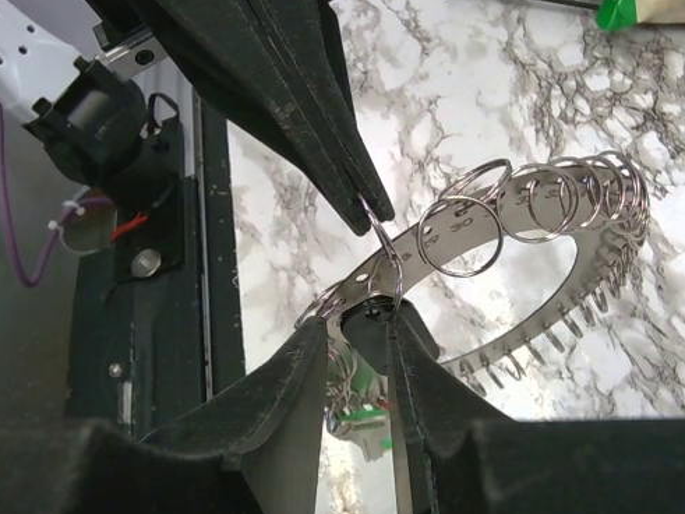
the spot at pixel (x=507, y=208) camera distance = 15.2 cm
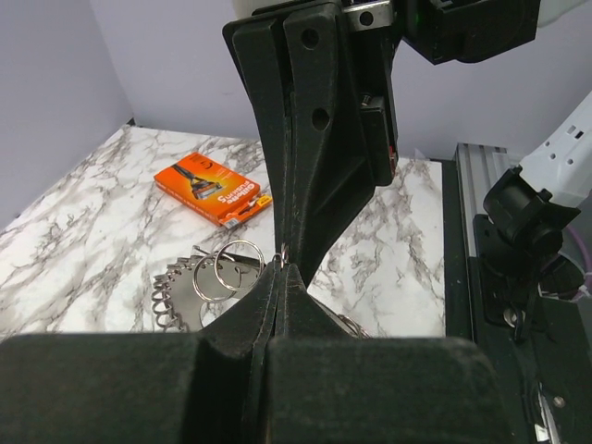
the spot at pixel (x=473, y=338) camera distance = 44.9 cm
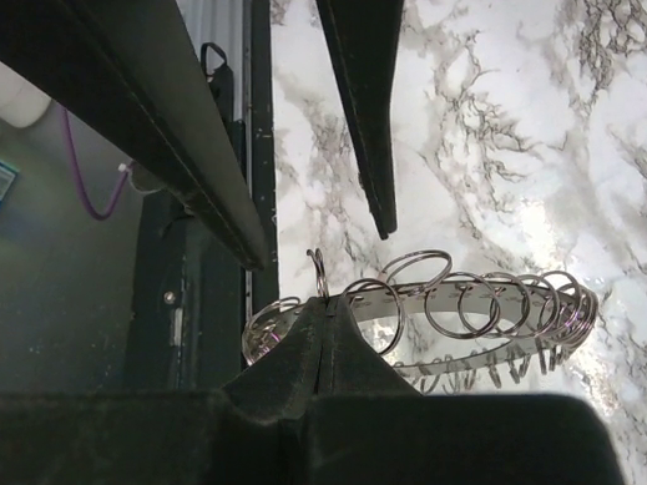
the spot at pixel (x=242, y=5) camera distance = 64.3 cm
